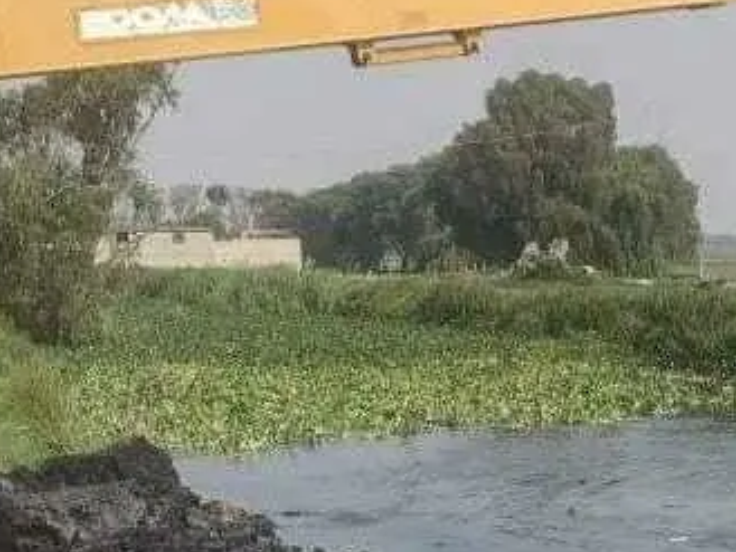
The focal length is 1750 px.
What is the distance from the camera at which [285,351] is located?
111 ft

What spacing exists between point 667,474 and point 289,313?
3091 cm

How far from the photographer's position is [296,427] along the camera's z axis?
22.5 m

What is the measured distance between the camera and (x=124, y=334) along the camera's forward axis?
39131 mm

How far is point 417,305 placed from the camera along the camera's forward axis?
44.6 meters

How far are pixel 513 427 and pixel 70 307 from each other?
1512 cm

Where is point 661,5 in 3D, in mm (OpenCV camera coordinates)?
(2103, -1952, 12494)

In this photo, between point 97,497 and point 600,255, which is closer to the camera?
point 97,497

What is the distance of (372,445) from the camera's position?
70.1 ft

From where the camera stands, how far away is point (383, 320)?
44.6 m

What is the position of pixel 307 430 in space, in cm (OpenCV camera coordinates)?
(-76, 195, 2231)

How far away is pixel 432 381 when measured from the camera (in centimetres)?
2772

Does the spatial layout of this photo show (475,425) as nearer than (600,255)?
Yes

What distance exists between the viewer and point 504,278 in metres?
48.6

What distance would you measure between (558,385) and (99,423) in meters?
7.64

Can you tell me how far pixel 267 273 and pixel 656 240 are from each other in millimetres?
15425

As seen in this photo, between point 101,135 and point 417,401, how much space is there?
60.9 feet

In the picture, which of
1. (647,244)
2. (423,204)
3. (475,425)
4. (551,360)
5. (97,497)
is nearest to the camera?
(97,497)

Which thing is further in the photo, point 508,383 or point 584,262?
point 584,262

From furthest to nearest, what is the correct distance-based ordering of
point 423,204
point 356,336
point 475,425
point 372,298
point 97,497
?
1. point 423,204
2. point 372,298
3. point 356,336
4. point 475,425
5. point 97,497

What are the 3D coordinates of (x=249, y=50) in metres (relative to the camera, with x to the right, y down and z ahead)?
(-0.73, -1.41, 11.15)

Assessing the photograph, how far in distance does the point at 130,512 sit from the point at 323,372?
62.7ft

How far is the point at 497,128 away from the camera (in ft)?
218
